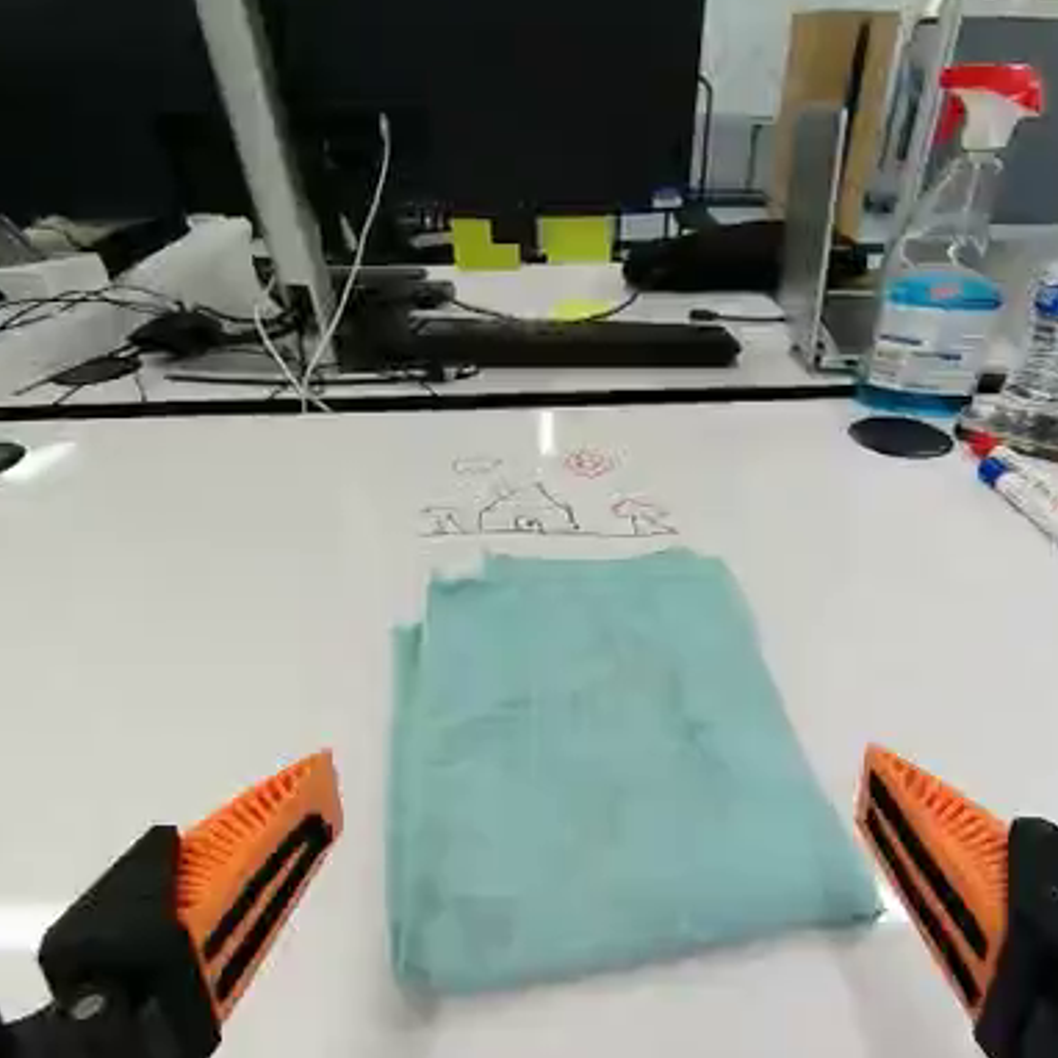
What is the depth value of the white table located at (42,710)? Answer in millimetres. 336 millimetres
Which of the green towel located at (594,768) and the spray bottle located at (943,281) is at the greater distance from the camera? the spray bottle
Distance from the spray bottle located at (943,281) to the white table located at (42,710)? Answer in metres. 0.725 metres
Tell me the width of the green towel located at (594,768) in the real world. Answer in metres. 0.193 metres
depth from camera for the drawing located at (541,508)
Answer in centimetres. 50.8 centimetres
